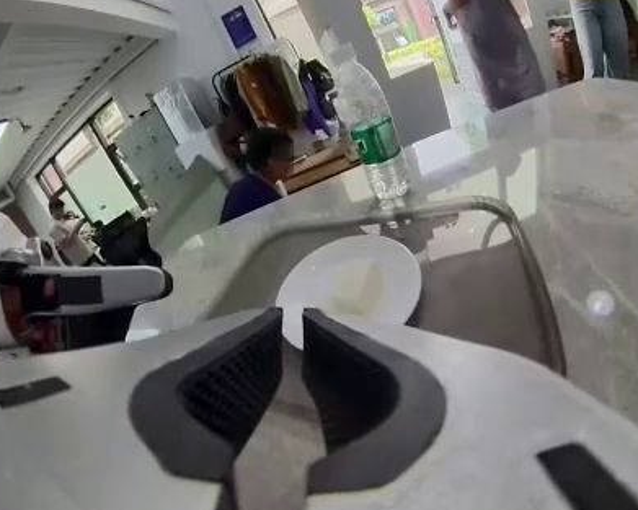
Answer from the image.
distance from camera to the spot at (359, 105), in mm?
281 millimeters
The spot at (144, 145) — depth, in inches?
96.0 inches
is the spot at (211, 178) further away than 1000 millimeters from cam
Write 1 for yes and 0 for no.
1
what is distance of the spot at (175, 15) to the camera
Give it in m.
1.759 meters
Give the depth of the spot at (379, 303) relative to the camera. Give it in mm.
246 millimeters
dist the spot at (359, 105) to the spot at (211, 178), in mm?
2703 millimeters
